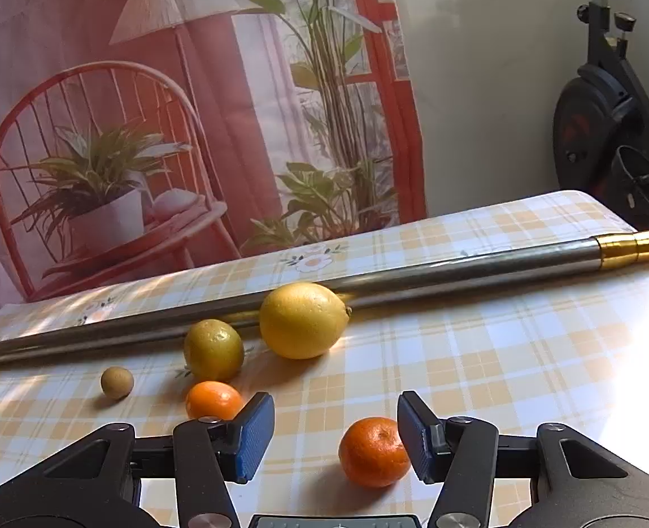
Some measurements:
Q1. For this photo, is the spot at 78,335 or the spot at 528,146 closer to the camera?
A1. the spot at 78,335

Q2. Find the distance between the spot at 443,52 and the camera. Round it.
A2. 1.15 m

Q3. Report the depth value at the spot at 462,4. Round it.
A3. 1.08 m

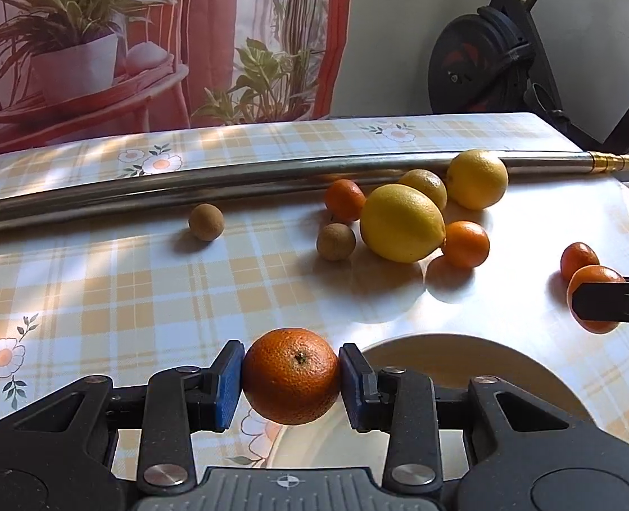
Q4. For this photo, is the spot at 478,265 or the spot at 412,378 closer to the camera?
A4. the spot at 412,378

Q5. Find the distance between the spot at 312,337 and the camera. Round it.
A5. 0.14 m

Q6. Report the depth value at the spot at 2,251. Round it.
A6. 0.27 m

